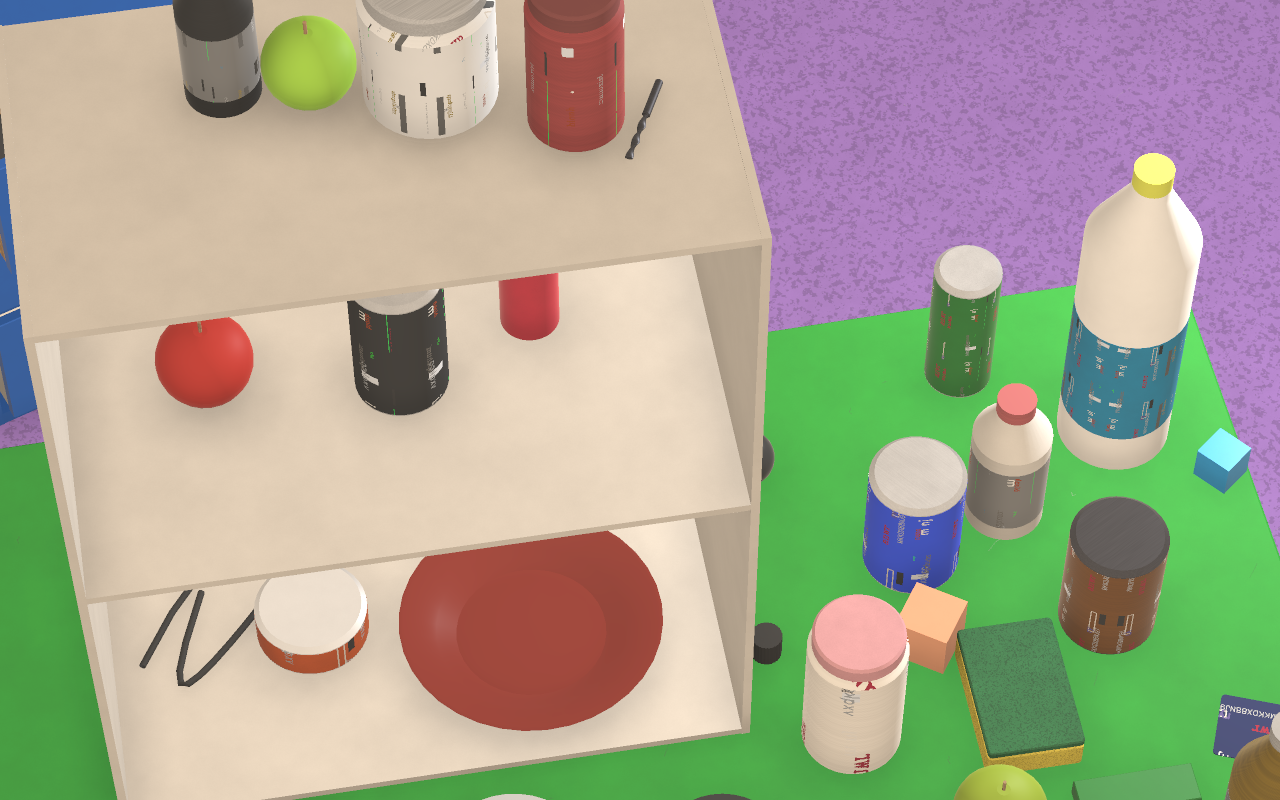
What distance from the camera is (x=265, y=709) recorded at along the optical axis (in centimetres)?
289.0

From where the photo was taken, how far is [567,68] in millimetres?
2394

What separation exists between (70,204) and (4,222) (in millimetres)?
1201

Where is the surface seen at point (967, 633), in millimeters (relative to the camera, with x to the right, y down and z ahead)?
(246, 175, 2902)

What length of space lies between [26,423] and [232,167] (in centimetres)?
161.3

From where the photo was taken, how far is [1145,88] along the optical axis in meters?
4.297

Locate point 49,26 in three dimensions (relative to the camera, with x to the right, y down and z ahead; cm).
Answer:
(-38.6, -24.4, 253.0)

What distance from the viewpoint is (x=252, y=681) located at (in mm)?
2905

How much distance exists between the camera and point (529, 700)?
288.7cm

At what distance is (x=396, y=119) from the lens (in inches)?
96.70

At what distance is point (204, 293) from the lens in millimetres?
2395

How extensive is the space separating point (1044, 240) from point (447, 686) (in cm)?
145.8

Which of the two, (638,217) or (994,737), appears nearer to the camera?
(638,217)

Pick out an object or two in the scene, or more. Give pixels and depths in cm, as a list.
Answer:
- can [400,351]: 263.3 cm
- plate [532,629]: 292.8 cm

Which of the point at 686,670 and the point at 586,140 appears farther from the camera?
the point at 686,670

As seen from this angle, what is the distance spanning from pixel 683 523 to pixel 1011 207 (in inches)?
50.86

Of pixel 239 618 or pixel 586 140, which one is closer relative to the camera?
pixel 586 140

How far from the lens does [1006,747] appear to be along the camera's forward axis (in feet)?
9.323
